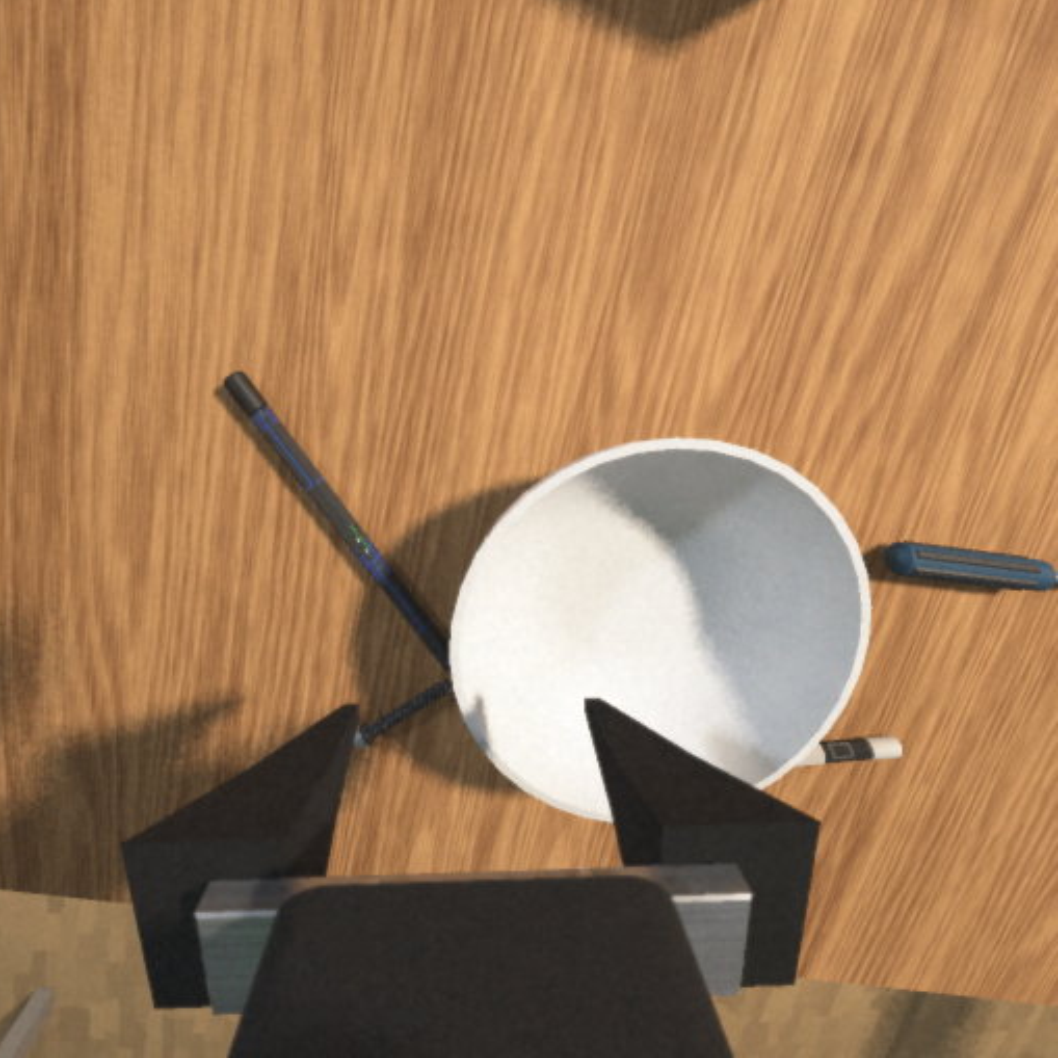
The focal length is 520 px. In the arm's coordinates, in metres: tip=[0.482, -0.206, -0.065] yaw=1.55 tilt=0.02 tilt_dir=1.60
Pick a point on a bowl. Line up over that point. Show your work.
Bowl: at (659, 616)
Going straight down, the gripper lands at: (468, 645)
Offset right in the image ≈ 0.075 m
Offset up in the image ≈ -0.006 m (measured in the arm's xy plane; from this camera angle, the point appears above the landing spot)
Image right, in the arm's axes = (cos(yaw), sin(yaw)) = (cos(1.55), sin(1.55)) = (0.021, 1.000)
Image up, in the arm's axes = (-sin(yaw), cos(yaw)) = (-1.000, 0.021)
Move = offset right × image right + offset up × image up = 0.075 × (0.021, 1.000) + (-0.006) × (-1.000, 0.021) = (0.008, 0.075) m
Goal = tip + move = (0.482, -0.206) + (0.008, 0.075) = (0.490, -0.131) m
Length of the move = √(0.008² + 0.075²) = 0.075 m
Lined up to begin with (within 0.02 m)? 0.075 ≥ 0.02, so no
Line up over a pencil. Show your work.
Pencil: at (337, 514)
Going straight down, the gripper lands at: (468, 645)
Offset right in the image ≈ -0.046 m
Offset up in the image ≈ 0.040 m
Image right, in the arm's axes = (cos(yaw), sin(yaw)) = (cos(1.55), sin(1.55)) = (0.021, 1.000)
Image up, in the arm's axes = (-sin(yaw), cos(yaw)) = (-1.000, 0.021)
Move = offset right × image right + offset up × image up = -0.046 × (0.021, 1.000) + 0.040 × (-1.000, 0.021) = (-0.041, -0.045) m
Goal = tip + move = (0.482, -0.206) + (-0.041, -0.045) = (0.441, -0.251) m
Length of the move = √((-0.041)² + (-0.045)²) = 0.061 m
Lined up to begin with (within 0.02 m)? 0.061 ≥ 0.02, so no
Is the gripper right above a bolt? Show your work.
Bolt: at (400, 713)
Going straight down, the gripper lands at: (468, 645)
Offset right in the image ≈ -0.028 m
Offset up in the image ≈ -0.043 m
Image right, in the arm's axes = (cos(yaw), sin(yaw)) = (cos(1.55), sin(1.55)) = (0.021, 1.000)
Image up, in the arm's axes = (-sin(yaw), cos(yaw)) = (-1.000, 0.021)
Move = offset right × image right + offset up × image up = -0.028 × (0.021, 1.000) + (-0.043) × (-1.000, 0.021) = (0.042, -0.029) m
Goal = tip + move = (0.482, -0.206) + (0.042, -0.029) = (0.524, -0.235) m
Length of the move = √(0.042² + (-0.029)²) = 0.051 m
Lined up (within 0.02 m)? 0.051 ≥ 0.02, so no
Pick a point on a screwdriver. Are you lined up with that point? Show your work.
Screwdriver: at (969, 566)
Going straight down, the gripper lands at: (468, 645)
Offset right in the image ≈ 0.188 m
Offset up in the image ≈ 0.015 m
Image right, in the arm's axes = (cos(yaw), sin(yaw)) = (cos(1.55), sin(1.55)) = (0.021, 1.000)
Image up, in the arm's axes = (-sin(yaw), cos(yaw)) = (-1.000, 0.021)
Move = offset right × image right + offset up × image up = 0.188 × (0.021, 1.000) + 0.015 × (-1.000, 0.021) = (-0.011, 0.188) m
Goal = tip + move = (0.482, -0.206) + (-0.011, 0.188) = (0.471, -0.018) m
Length of the move = √((-0.011)² + 0.188²) = 0.188 m
Lined up (within 0.02 m)? 0.188 ≥ 0.02, so no
